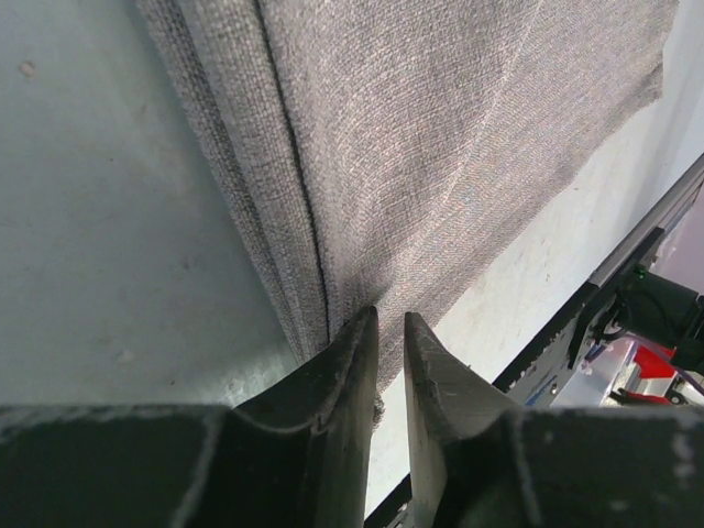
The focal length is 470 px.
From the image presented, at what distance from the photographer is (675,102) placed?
33.9 cm

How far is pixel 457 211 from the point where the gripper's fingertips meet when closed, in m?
0.05

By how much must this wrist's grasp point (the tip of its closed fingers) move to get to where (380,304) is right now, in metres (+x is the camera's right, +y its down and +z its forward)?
(-0.001, -0.006, 0.001)

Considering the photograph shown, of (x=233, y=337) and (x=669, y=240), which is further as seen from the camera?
(x=669, y=240)

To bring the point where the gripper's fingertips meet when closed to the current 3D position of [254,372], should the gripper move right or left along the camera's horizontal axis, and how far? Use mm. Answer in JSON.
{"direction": "left", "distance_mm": 36}

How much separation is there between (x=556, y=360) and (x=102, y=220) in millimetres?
388

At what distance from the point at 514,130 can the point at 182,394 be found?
137 millimetres

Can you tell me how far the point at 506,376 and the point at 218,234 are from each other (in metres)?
0.27

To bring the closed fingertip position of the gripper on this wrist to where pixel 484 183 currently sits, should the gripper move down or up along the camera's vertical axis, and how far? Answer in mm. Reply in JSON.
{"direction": "up", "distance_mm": 47}

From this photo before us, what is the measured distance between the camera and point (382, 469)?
22.1cm

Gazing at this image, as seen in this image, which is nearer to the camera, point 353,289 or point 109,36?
point 109,36

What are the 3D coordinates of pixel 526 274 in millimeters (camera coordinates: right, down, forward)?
(96, 6, 253)

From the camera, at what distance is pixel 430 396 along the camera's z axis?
80 millimetres

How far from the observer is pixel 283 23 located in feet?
0.26

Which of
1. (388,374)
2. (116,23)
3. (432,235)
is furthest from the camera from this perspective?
(388,374)

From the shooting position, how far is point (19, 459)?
3.4 cm

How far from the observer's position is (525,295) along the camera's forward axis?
0.883 ft

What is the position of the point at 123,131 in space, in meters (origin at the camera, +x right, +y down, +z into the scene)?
(-0.037, -0.022, 0.080)

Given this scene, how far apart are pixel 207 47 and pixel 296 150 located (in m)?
0.02

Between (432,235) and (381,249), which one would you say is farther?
(432,235)

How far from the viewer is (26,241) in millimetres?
78

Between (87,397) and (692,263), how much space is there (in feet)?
2.74

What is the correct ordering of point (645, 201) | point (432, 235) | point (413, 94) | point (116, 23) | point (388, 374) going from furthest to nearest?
1. point (645, 201)
2. point (388, 374)
3. point (432, 235)
4. point (413, 94)
5. point (116, 23)

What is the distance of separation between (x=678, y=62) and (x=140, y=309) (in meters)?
0.35

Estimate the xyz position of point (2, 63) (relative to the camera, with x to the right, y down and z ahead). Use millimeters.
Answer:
(-46, -27, 66)

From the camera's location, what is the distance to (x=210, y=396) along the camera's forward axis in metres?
0.12

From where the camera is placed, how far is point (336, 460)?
0.06 meters
